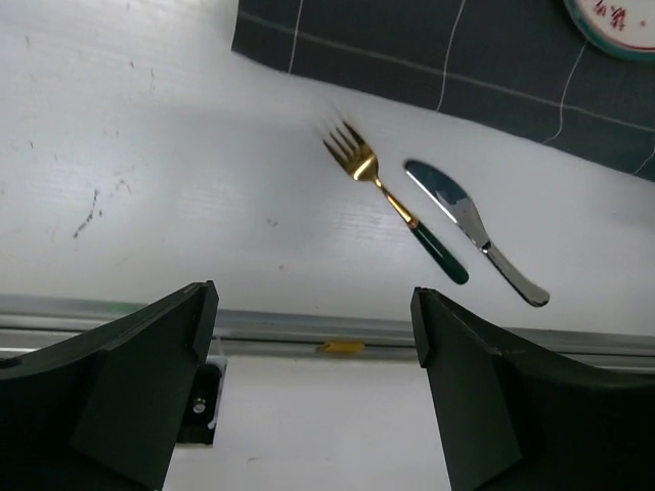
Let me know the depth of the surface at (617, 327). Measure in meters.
0.449 meters.
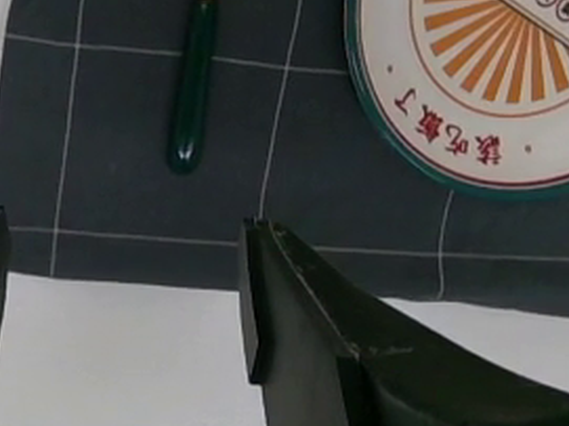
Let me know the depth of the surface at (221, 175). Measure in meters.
0.392 meters.
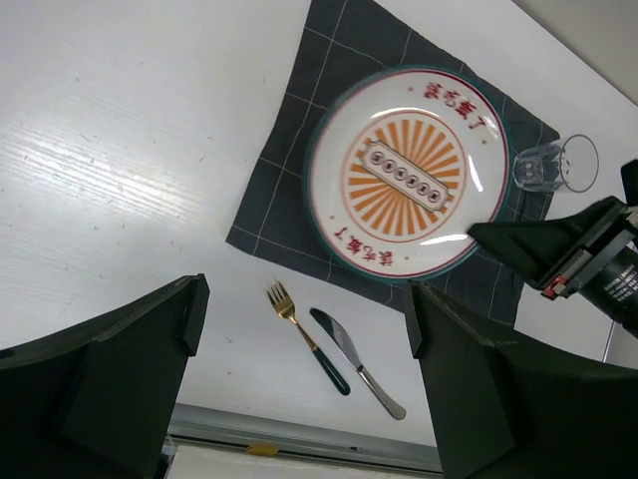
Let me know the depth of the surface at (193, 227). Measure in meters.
0.441 meters.
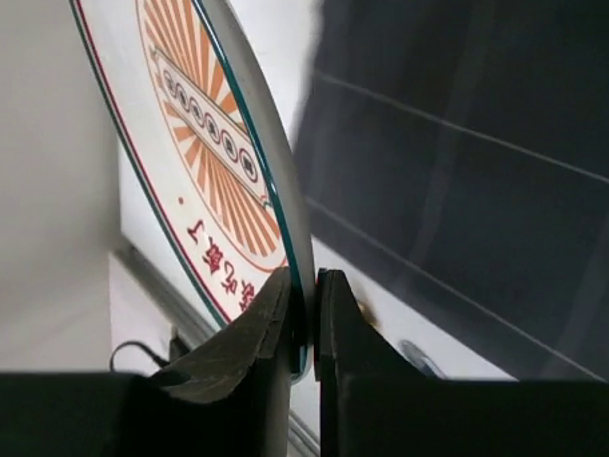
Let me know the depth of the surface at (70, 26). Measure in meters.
0.609 meters.
